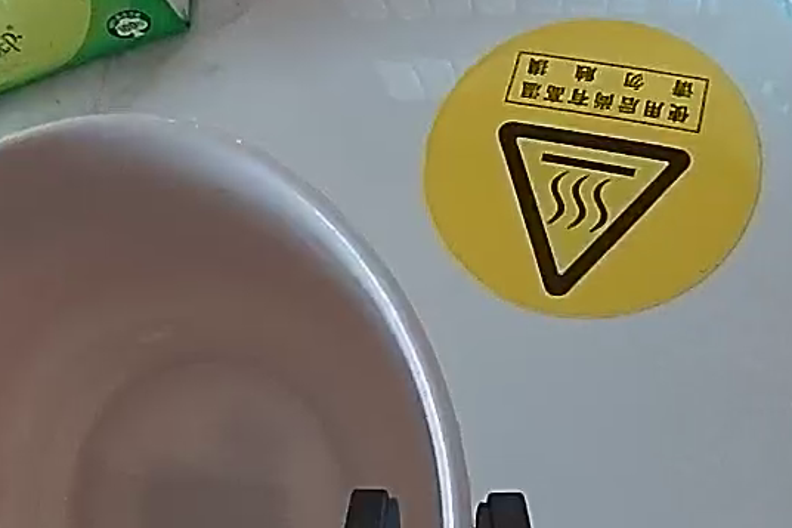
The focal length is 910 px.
Seen through the back of a slide of this image, which side holds the round yellow hot-surface sticker at (x=594, y=158), right or left?
Left.

Between saying the round yellow hot-surface sticker at (x=594, y=158) is on the photo's right and saying it is on the photo's left, which is the mistake, the second or the first?
The second.

